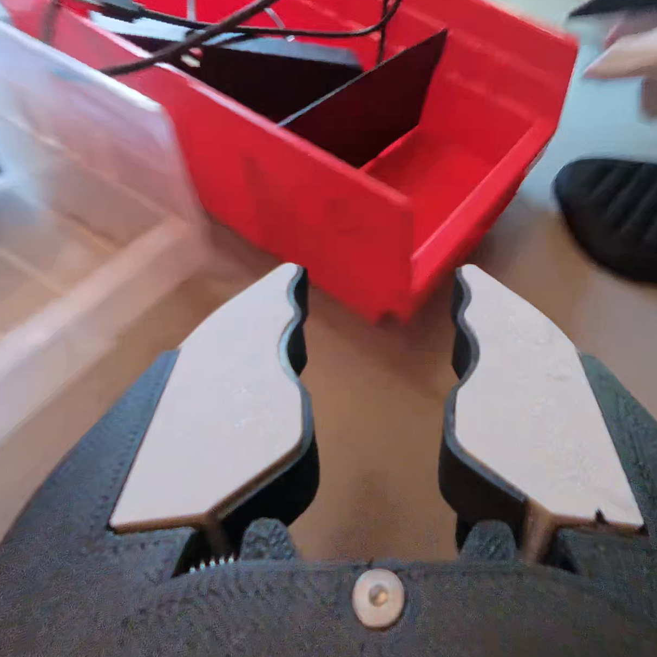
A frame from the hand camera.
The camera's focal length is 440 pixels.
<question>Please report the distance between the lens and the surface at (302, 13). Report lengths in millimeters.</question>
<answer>Approximately 345 mm.</answer>
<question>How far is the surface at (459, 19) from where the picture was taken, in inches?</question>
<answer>11.0 in from the camera.</answer>
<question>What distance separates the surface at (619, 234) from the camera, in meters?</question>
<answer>Looks like 0.281 m.</answer>
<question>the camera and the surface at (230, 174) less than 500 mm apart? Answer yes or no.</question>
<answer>yes</answer>
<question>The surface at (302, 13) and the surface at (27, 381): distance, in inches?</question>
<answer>My estimate is 13.1 in.</answer>
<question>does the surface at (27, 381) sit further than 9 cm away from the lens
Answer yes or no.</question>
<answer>yes</answer>
